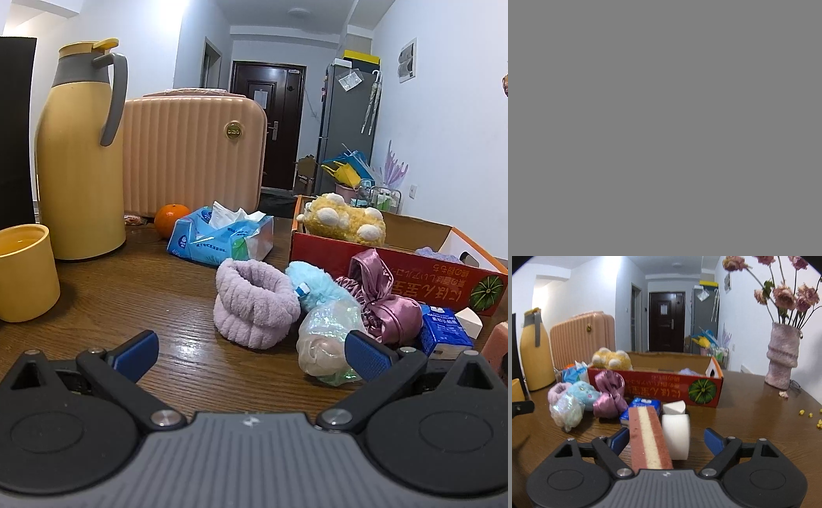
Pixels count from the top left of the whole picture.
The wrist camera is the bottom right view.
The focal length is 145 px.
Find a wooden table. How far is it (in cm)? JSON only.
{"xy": [754, 420], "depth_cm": 26.0}
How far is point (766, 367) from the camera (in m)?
0.84
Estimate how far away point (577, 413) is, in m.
0.22
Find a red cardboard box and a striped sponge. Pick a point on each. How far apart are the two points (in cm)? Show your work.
Red cardboard box: at (657, 388), depth: about 30.9 cm
Striped sponge: at (647, 436), depth: about 11.6 cm
Offset across the image: about 5.0 cm
Depth offset = 30.9 - 11.6 = 19.3 cm
Straight-line distance = sqrt(offset across the image^2 + depth offset^2) = sqrt(5.0^2 + 19.3^2) = 19.9 cm
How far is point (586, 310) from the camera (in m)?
2.28
